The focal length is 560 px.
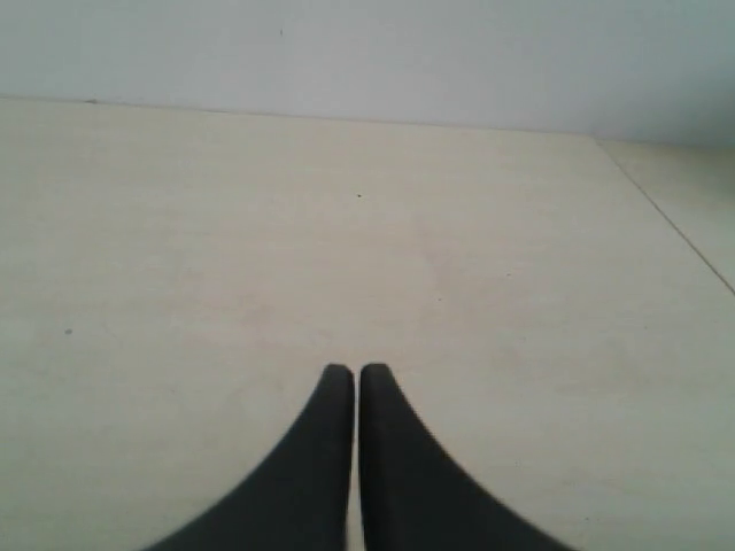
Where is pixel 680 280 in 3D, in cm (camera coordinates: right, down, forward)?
(25.3, 2.1, 46.1)

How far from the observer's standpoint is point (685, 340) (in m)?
0.399

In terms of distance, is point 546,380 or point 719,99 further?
point 719,99

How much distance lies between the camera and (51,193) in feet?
1.533

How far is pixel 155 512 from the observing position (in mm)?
257

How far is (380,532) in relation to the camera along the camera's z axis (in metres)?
0.065

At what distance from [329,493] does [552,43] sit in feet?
2.121

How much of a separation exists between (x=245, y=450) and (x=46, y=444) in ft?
0.314

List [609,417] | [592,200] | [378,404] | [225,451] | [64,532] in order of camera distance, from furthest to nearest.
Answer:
[592,200] > [609,417] > [225,451] > [64,532] > [378,404]

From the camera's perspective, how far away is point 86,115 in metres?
0.599

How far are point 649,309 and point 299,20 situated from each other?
433mm

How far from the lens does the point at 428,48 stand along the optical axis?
0.618m

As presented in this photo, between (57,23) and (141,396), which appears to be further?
(57,23)

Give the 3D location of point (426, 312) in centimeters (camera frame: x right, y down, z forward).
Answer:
(4.2, 4.0, 39.3)

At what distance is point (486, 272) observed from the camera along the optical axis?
0.441m

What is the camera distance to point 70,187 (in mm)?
477

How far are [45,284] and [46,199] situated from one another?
11.6cm

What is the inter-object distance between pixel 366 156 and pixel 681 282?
31.2cm

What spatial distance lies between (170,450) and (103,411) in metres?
0.045

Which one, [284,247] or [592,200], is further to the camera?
[592,200]

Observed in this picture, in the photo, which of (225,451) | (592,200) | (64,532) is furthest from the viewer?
(592,200)

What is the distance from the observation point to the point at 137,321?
355 mm

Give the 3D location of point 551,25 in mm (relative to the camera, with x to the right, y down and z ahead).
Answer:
(199, -246, 612)
